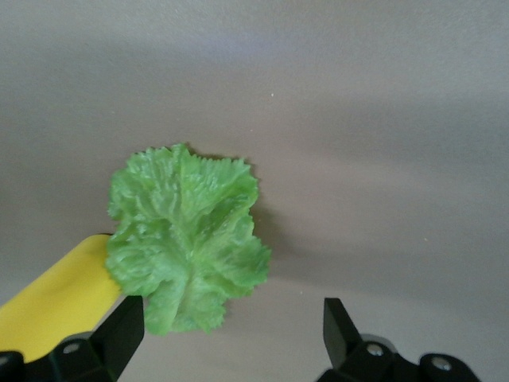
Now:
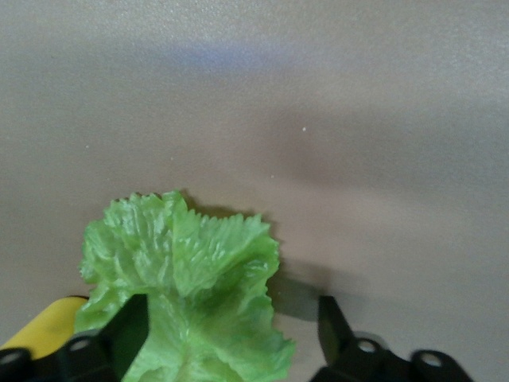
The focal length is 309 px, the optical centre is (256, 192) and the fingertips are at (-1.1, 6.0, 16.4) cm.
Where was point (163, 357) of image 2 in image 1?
[174, 270]
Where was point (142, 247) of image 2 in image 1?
[157, 187]
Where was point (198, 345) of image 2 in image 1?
[200, 264]
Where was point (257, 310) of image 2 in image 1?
[243, 226]
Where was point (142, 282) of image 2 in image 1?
[157, 214]
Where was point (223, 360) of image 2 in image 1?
[219, 270]
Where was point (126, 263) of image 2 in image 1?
[145, 201]
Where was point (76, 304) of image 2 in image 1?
[105, 237]
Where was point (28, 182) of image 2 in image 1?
[65, 142]
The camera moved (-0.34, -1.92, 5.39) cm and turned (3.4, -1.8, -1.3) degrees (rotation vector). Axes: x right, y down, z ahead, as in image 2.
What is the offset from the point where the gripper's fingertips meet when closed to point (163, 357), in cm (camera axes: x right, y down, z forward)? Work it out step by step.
Same point in image 1: (174, 270)
Lens distortion: small
Corrected for the turn = (174, 270) rotated by (-3.4, 1.8, 1.3) degrees = (181, 287)
Disparity in y = 287 - 357 = -70 px
Pixels from centre = 287 - 192 = 95 px
Depth = (focal length * move down - pixels from centre * move ahead) / disparity = (309 * (-1.92) - 95 * 5.39) / (-70) = (-593.28 - 512.05) / (-70) = -1105.33 / (-70) = 15.8 cm
Right of the camera = (x - centre x) * depth / focal length = (163 - 256) * 15.8 / 309 = -4.8 cm
Down from the camera = (y - centre y) * depth / focal length = (357 - 192) * 15.8 / 309 = 8.4 cm
From the fingertips = (right, down, depth) - fingertips = (-4.8, 8.4, 15.8) - (-1.1, 6.0, 16.4) = (-3.7, 2.4, -0.6) cm
Would the fingertips close on that exact spot? no
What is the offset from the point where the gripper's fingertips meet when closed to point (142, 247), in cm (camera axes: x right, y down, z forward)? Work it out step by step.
Same point in image 1: (157, 187)
Lens distortion: small
Corrected for the turn = (157, 187) rotated by (-3.4, 1.8, 1.3) degrees = (167, 203)
Disparity in y = 203 - 247 = -44 px
Pixels from centre = 203 - 192 = 11 px
Depth = (focal length * move down - pixels from centre * move ahead) / disparity = (309 * (-1.92) - 11 * 5.39) / (-44) = (-593.28 - 59.29) / (-44) = -652.57 / (-44) = 14.8 cm
Right of the camera = (x - centre x) * depth / focal length = (142 - 256) * 14.8 / 309 = -5.5 cm
Down from the camera = (y - centre y) * depth / focal length = (247 - 192) * 14.8 / 309 = 2.6 cm
From the fingertips = (right, down, depth) - fingertips = (-5.5, 2.6, 14.8) - (-1.1, 6.0, 16.4) = (-4.4, -3.4, -1.6) cm
Would the fingertips close on that exact spot? no
